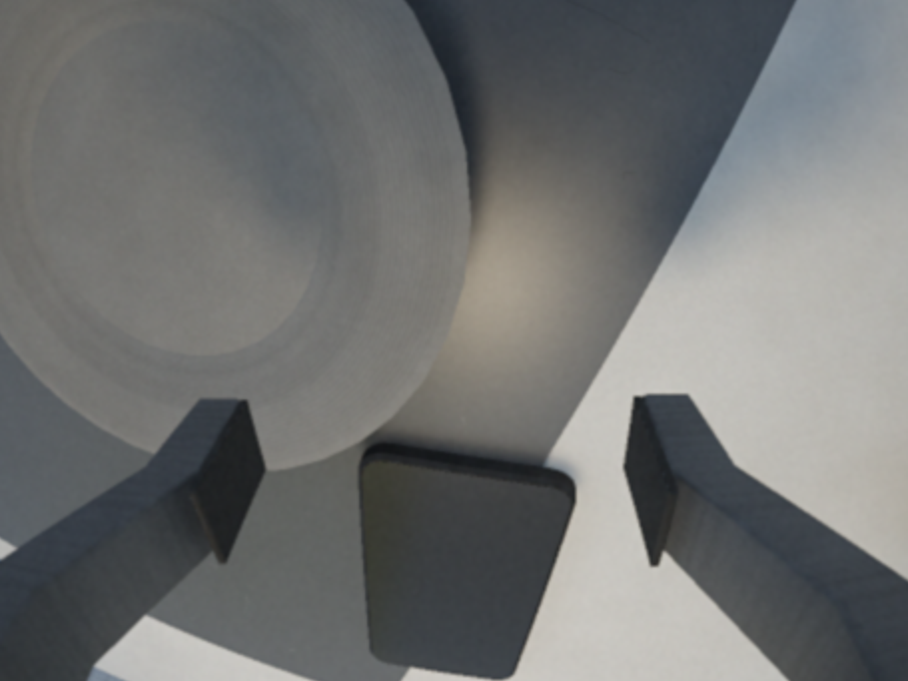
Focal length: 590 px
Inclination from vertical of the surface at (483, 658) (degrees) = 90
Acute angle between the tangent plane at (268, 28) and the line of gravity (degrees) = 66
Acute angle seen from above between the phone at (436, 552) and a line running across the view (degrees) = 85
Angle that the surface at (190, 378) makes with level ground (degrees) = 24
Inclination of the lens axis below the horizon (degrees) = 57
